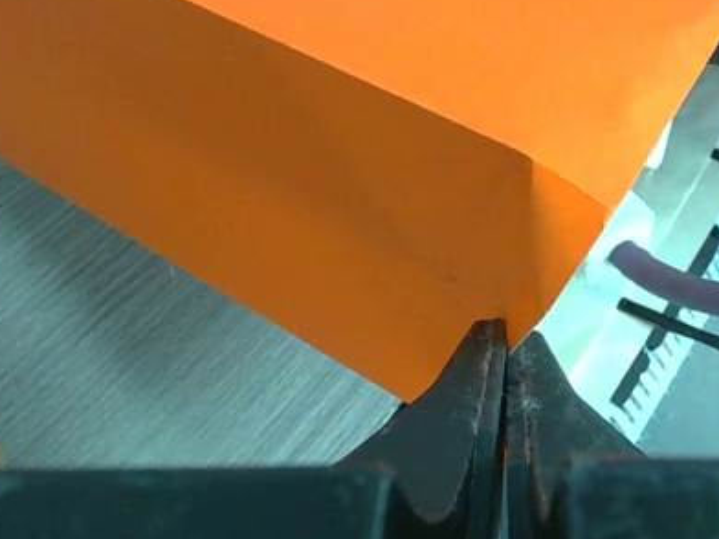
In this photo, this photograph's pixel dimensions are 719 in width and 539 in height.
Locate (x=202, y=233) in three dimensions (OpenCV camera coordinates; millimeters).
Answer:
(-37, -9, 206)

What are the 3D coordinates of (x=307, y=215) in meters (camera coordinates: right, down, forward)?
(-0.010, -0.011, 0.163)

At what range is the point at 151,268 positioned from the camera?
34.0cm

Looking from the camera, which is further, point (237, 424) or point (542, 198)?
point (237, 424)

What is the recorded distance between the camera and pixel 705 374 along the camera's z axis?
0.489m

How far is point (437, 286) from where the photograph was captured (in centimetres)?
15.0

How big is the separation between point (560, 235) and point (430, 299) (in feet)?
0.136

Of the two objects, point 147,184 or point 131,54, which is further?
point 147,184

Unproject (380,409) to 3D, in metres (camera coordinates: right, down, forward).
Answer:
(0.011, 0.066, 0.380)

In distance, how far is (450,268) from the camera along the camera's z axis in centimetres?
14.2

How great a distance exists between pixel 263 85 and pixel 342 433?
0.834 feet

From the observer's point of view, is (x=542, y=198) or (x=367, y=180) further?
(x=367, y=180)

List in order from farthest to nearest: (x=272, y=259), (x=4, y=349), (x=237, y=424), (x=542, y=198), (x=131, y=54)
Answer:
1. (x=237, y=424)
2. (x=4, y=349)
3. (x=272, y=259)
4. (x=131, y=54)
5. (x=542, y=198)

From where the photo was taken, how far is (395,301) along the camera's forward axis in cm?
16.5

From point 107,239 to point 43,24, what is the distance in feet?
0.545

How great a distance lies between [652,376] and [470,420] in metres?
0.406

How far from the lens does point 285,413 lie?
1.178 feet

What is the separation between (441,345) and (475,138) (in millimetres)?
60

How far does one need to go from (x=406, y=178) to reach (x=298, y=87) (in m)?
0.023

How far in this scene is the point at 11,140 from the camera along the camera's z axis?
0.812 ft

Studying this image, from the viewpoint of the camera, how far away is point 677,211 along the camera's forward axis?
0.432 metres

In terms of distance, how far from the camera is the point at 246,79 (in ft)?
0.462

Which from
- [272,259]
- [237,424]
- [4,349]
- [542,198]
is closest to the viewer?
[542,198]
